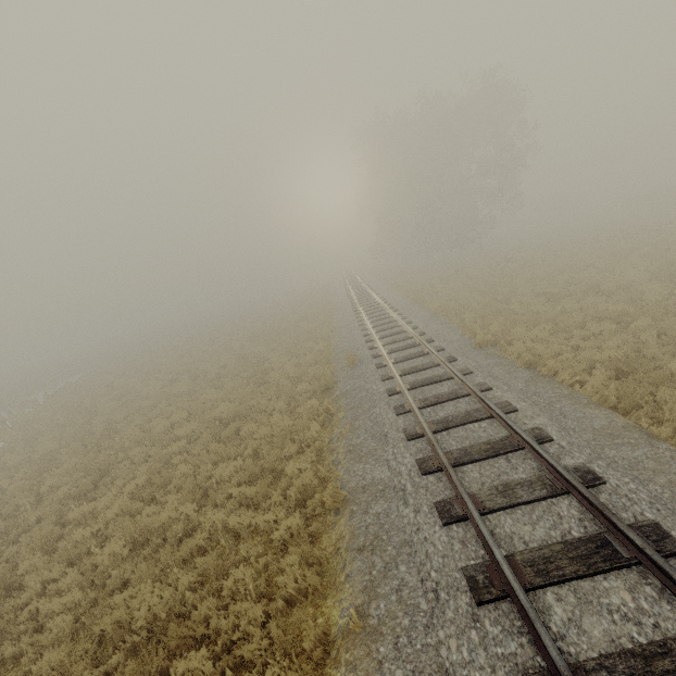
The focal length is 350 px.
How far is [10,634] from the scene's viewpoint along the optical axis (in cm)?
629

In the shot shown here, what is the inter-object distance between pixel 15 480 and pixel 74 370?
33.2m

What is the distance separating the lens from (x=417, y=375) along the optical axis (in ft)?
35.7

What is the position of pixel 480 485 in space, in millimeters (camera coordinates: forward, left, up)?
(5843, -2406, -2478)

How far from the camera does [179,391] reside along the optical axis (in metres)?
18.2

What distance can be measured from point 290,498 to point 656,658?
19.3ft

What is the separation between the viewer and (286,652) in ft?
15.8

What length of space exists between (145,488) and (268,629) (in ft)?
24.0

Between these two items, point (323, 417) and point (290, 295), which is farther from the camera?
point (290, 295)

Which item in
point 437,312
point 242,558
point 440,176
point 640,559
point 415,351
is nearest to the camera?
point 640,559

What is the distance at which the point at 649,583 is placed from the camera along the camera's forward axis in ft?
12.5

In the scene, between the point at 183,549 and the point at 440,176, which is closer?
the point at 183,549

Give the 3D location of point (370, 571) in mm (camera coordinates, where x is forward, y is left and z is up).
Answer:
(5096, -471, -3417)

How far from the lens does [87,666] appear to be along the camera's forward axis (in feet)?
16.9

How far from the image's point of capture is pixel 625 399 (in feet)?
24.1

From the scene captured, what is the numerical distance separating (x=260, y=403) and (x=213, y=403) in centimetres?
310

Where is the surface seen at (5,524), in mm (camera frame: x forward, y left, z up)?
(9546, 9082, -5101)

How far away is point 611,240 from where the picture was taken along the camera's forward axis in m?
23.3

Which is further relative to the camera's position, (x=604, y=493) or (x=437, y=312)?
(x=437, y=312)

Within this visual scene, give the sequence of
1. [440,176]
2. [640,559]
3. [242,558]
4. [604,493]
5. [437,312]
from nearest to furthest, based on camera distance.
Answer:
1. [640,559]
2. [604,493]
3. [242,558]
4. [437,312]
5. [440,176]

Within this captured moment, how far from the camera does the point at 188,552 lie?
660cm
